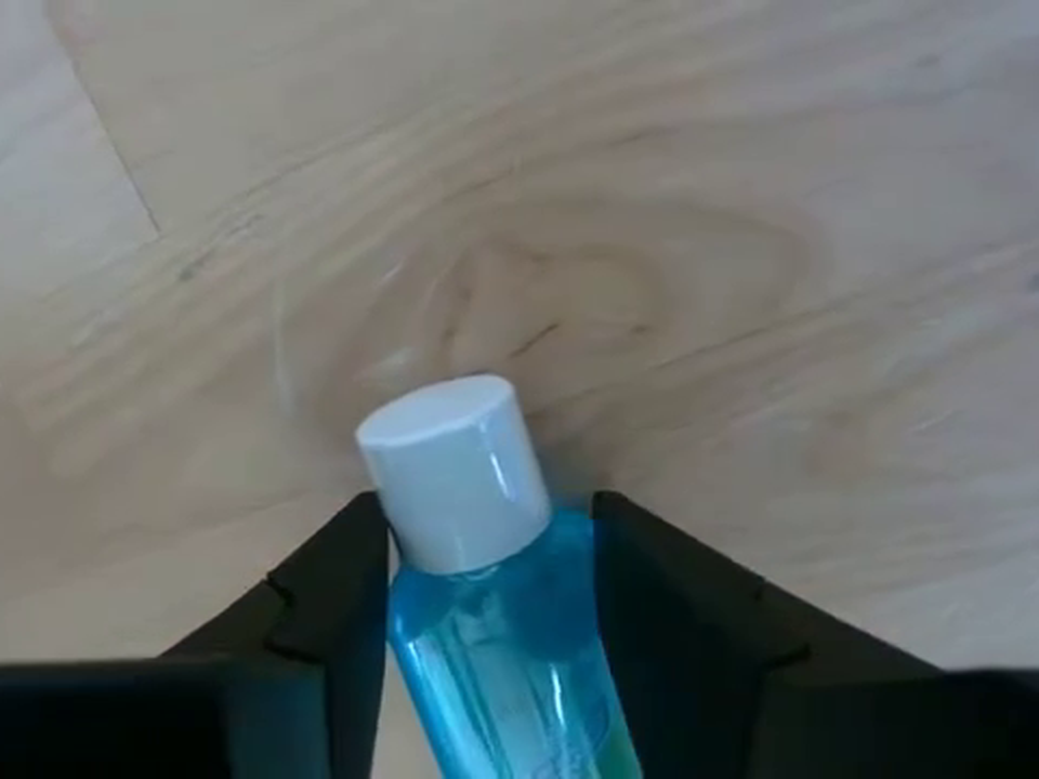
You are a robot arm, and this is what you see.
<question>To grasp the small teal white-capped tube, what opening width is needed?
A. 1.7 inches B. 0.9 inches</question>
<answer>B. 0.9 inches</answer>
